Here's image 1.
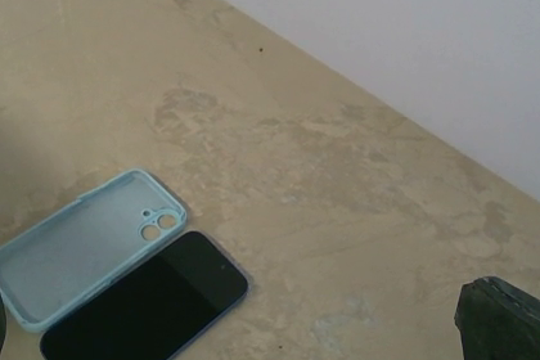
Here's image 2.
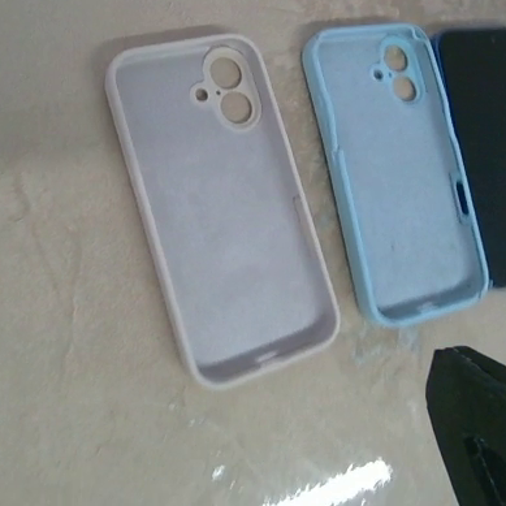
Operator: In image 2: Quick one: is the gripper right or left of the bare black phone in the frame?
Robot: Left.
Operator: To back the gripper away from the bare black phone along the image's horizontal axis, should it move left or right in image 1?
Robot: Right.
